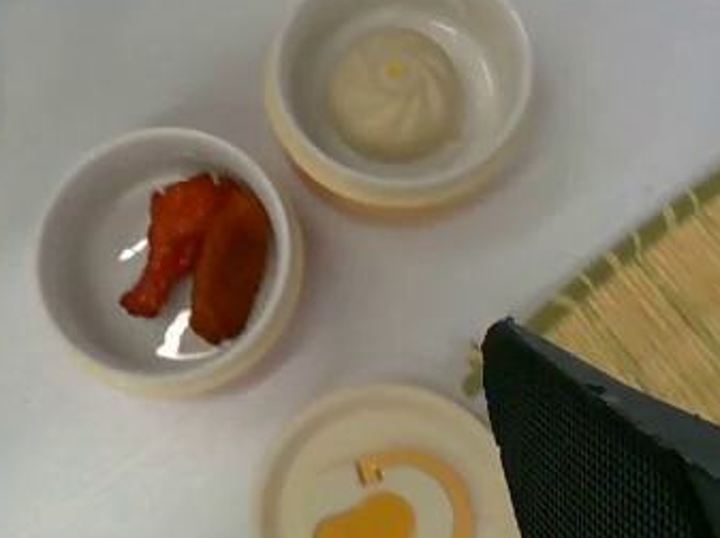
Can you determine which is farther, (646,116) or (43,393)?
(646,116)

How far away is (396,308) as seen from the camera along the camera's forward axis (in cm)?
39.0

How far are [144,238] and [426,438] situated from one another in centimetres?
15.3

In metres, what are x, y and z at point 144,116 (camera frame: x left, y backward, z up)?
(0.108, -0.407, 0.077)

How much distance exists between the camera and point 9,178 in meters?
0.400

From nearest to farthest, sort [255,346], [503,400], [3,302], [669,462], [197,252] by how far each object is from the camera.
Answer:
[669,462]
[503,400]
[255,346]
[197,252]
[3,302]

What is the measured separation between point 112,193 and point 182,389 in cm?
9.7

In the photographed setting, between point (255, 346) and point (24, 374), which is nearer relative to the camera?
point (255, 346)

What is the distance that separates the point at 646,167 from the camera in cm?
40.4

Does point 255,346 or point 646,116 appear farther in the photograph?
point 646,116

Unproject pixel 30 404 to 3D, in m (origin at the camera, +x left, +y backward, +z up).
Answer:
(0.154, -0.379, -0.064)

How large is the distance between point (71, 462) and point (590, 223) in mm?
262

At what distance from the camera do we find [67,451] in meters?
0.375

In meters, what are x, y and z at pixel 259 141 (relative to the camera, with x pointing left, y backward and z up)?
(0.050, -0.406, 0.062)

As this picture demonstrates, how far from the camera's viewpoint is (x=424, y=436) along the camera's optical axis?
36.6 cm

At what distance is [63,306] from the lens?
0.347 metres

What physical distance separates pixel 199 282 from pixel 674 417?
0.267m

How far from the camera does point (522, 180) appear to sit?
403 mm

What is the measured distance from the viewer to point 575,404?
0.116m

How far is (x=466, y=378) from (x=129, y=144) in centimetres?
18.0

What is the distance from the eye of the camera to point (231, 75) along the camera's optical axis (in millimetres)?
412

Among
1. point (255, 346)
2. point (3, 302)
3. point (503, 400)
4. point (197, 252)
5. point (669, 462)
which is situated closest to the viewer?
point (669, 462)

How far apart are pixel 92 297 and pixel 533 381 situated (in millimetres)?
276
